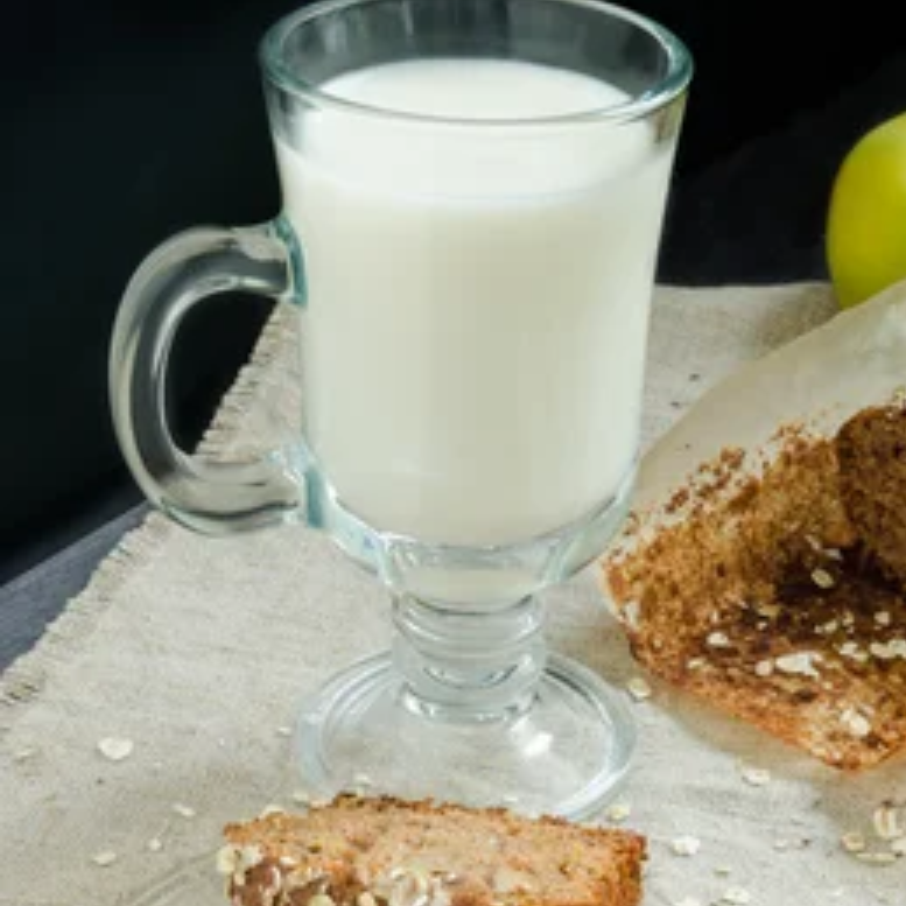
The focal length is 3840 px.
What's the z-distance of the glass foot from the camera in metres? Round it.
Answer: 0.77
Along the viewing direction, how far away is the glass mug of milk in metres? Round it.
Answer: 0.70
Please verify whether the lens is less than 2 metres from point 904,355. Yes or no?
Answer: Yes
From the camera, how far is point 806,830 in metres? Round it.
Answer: 0.75
